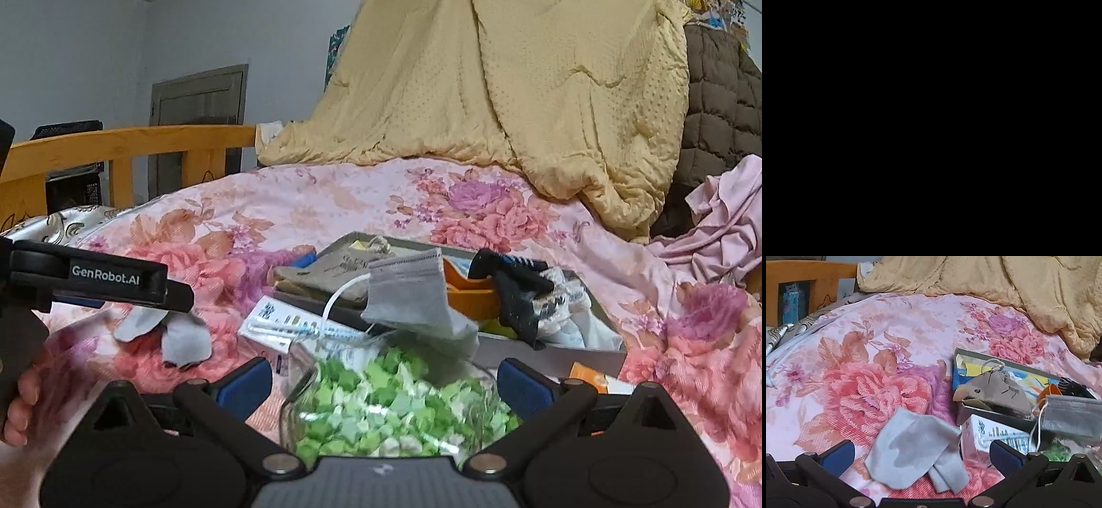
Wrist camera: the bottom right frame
The estimate for the length of the crumpled grey cloth @ (917, 460) is 8.6 cm.
The real-world width of the crumpled grey cloth @ (917, 460) is close to 5.9 cm.
Ranking the crumpled grey cloth @ (917, 460) and the flowered bedspread @ (869, 377) by depth, the farther comes out as the flowered bedspread.
Between the crumpled grey cloth @ (917, 460) and the flowered bedspread @ (869, 377), the distance is 14.0 cm.
